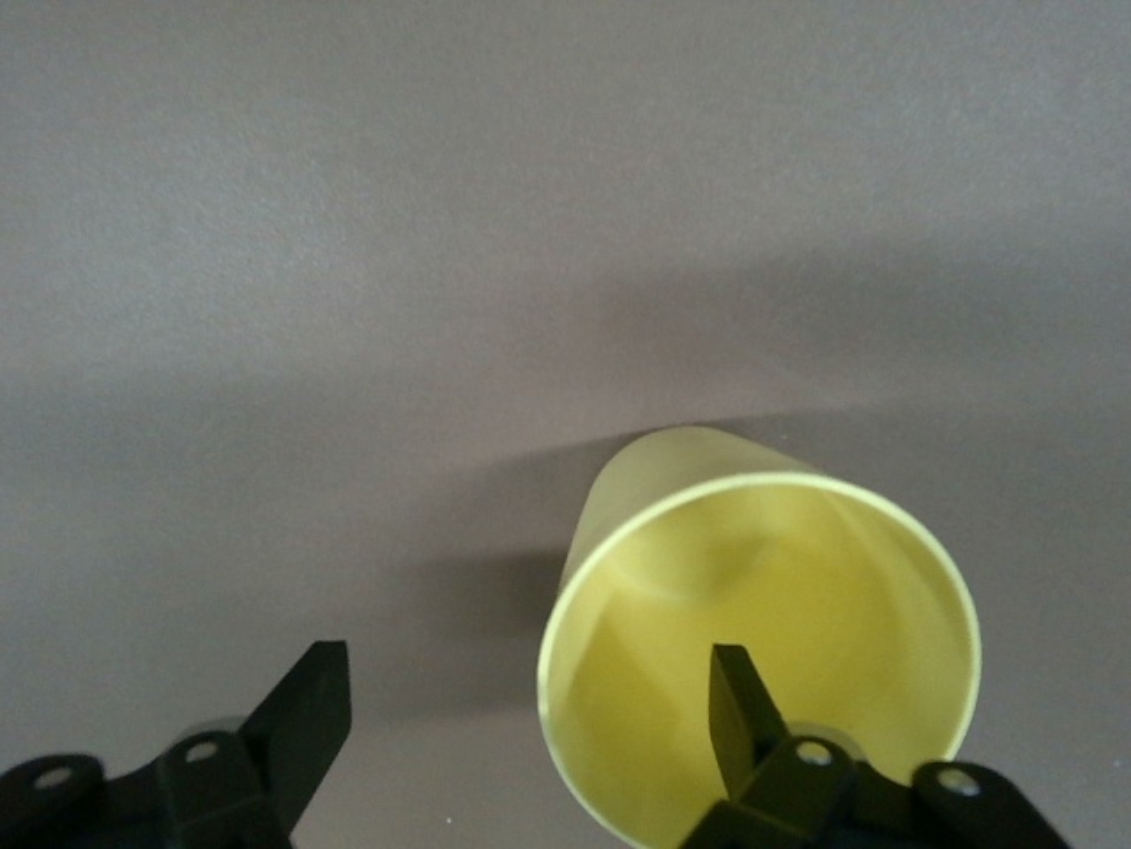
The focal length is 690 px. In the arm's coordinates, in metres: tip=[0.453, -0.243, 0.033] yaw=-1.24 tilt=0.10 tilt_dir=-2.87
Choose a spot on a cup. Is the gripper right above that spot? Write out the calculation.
Cup: at (713, 540)
Spot straight below the gripper: (537, 616)
Offset right in the image ~ 0.050 m
Offset up in the image ~ 0.024 m
Image right, in the arm's axes = (cos(yaw), sin(yaw)) = (cos(-1.24), sin(-1.24)) = (0.325, -0.946)
Image up, in the arm's axes = (-sin(yaw), cos(yaw)) = (0.946, 0.325)
Move = offset right * image right + offset up * image up = 0.050 * (0.325, -0.946) + 0.024 * (0.946, 0.325) = (0.039, -0.040) m
Goal = tip + move = (0.453, -0.243) + (0.039, -0.040) = (0.492, -0.283) m
Length of the move = sqrt(0.039**2 + (-0.040)**2) = 0.056 m
Lined up (within 0.02 m)? 0.056 >= 0.02, so no
